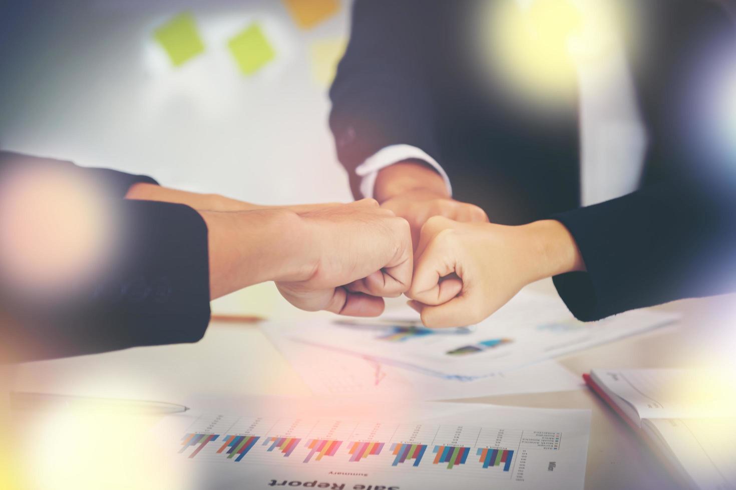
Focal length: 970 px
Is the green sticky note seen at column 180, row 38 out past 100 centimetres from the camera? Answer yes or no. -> Yes
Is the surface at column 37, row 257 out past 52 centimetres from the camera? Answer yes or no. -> Yes
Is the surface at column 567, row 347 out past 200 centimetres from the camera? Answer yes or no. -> No
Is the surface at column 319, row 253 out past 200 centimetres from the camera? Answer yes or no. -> No
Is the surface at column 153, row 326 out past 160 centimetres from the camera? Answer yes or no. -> No
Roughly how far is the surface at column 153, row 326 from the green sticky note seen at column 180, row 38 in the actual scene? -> approx 792 millimetres
